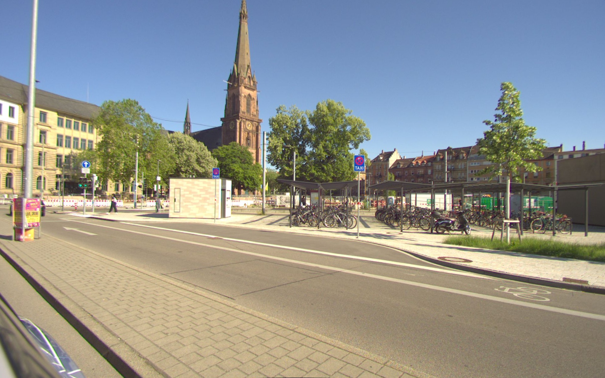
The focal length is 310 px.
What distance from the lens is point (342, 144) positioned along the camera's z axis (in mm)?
58849

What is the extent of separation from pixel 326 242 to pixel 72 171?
8003 centimetres

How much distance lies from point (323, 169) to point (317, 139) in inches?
218

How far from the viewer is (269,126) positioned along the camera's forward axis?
64536 millimetres

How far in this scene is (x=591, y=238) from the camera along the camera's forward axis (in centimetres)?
1445

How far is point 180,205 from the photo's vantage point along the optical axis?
22.3 metres

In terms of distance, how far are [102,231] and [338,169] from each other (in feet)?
152

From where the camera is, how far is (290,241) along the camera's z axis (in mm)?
11726

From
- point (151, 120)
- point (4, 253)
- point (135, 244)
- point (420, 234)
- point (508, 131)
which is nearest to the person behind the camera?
point (4, 253)

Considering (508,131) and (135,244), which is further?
(508,131)

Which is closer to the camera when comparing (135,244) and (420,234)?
(135,244)

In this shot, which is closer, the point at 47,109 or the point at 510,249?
the point at 510,249

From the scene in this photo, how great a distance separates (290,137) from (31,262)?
64392 mm

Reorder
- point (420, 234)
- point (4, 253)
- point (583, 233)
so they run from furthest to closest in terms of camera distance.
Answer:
1. point (583, 233)
2. point (420, 234)
3. point (4, 253)

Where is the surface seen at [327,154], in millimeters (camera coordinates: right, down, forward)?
(5619, -6197, 59752)

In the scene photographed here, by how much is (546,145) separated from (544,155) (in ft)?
3.85

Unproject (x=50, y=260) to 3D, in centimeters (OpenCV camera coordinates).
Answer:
(-517, 147, 657)

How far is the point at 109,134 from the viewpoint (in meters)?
62.5

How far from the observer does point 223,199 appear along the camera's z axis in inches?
925

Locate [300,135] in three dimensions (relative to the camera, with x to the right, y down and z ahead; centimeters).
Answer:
(63, -1096, 6720)

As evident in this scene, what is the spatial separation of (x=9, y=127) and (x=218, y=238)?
240ft

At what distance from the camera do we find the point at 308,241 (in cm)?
1135

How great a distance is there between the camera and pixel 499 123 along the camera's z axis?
1099cm
